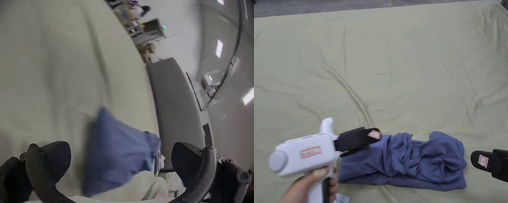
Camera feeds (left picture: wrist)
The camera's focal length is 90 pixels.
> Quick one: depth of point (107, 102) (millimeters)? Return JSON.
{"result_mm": 241}
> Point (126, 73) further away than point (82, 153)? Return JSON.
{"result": true}
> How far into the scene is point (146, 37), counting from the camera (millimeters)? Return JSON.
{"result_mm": 5493}
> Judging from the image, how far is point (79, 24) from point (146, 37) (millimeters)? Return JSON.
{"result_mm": 7113}
